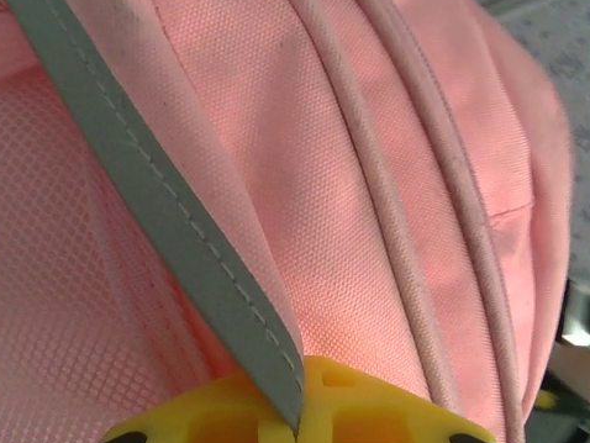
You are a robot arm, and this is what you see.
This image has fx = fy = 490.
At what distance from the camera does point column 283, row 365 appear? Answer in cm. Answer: 7.0cm.
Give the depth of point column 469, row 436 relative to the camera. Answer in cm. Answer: 6.4cm.
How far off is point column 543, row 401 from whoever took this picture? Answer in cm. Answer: 23.6cm.
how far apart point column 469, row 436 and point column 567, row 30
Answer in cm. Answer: 84.0cm.
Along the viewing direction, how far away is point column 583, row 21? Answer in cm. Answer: 72.0cm.
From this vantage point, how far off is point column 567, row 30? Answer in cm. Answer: 73.4cm.
